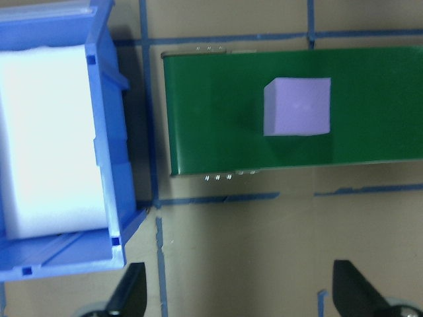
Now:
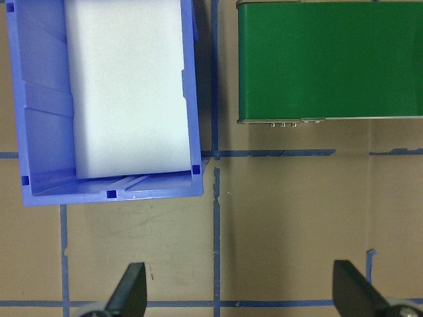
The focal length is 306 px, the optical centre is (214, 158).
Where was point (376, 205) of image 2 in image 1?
[323, 246]
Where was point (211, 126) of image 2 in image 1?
[150, 174]
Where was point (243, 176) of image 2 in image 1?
[186, 224]
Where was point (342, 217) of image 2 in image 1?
[289, 260]
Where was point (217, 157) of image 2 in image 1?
[158, 206]
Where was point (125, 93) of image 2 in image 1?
[54, 148]
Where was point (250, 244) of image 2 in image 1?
[197, 293]
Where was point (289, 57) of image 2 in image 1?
[218, 109]
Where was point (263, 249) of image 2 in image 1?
[211, 298]
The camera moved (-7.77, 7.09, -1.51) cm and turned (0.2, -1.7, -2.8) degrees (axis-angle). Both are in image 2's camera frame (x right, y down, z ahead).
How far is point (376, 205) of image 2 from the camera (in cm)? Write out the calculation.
In image 1: (323, 246)
Lens distortion: small
With the camera's turn undone = (323, 246) rotated by (-0.2, 1.7, 2.8) degrees = (329, 254)
Shift in y = 254 - 205 = 49 px
Pixels from centre = 254 - 158 = 96 px
Depth = (focal length · move down - pixels from centre · move ahead) / shift = (306 · 7.09 - 96 · (-1.51)) / 49 = (2169.54 - (-144.96)) / 49 = 2314.5 / 49 = 47.2 cm
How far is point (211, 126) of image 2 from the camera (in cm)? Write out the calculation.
In image 1: (150, 174)
Lens distortion: small
With the camera's turn undone = (150, 174) rotated by (-0.2, 1.7, 2.8) degrees = (159, 172)
Shift in x = 159 - 211 = -52 px
Pixels from centre = 159 - 214 = -55 px
Depth = (focal length · move right - pixels from centre · move ahead) / shift = (306 · (-7.77) - (-55) · (-1.51)) / (-52) = (-2377.62 - 83.05) / (-52) = -2460.67 / (-52) = 47.3 cm
